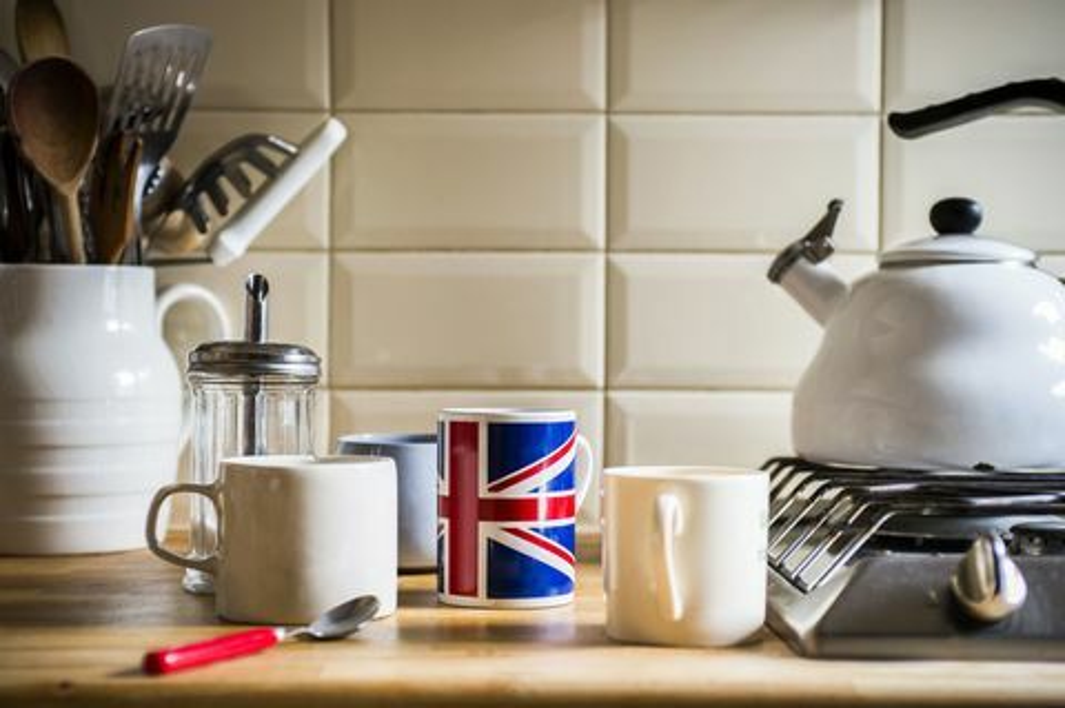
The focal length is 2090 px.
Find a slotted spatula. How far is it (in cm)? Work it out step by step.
Position in the image: (156, 92)
Edge pixels: (134, 220), (176, 25)
Size in the image = sqrt((176 - 134)^2 + (220 - 25)^2) = 199 px
Physical size: about 12.4 cm
Distance = focal length * physical size / size in the image = 2090 * 12.4 / 199 = 130.2 cm
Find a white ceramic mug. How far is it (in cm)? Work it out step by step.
Position in the image: (296, 535)
Edge pixels: (149, 547), (393, 529)
Size in the image = sqrt((393 - 149)^2 + (547 - 529)^2) = 245 px
Physical size: about 12.2 cm
Distance = focal length * physical size / size in the image = 2090 * 12.2 / 245 = 104.1 cm
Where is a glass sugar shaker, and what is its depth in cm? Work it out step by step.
Position in the image: (245, 409)
Edge pixels: (189, 591), (265, 278)
Size in the image = sqrt((265 - 189)^2 + (591 - 278)^2) = 322 px
Physical size: about 18.5 cm
Distance = focal length * physical size / size in the image = 2090 * 18.5 / 322 = 120.1 cm
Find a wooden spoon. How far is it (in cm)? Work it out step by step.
Position in the image: (56, 132)
Edge pixels: (45, 58), (78, 263)
Size in the image = sqrt((78 - 45)^2 + (263 - 58)^2) = 208 px
Physical size: about 12.1 cm
Distance = focal length * physical size / size in the image = 2090 * 12.1 / 208 = 121.6 cm
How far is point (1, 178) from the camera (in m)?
1.276
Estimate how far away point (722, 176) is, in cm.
140.7
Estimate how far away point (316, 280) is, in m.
1.405
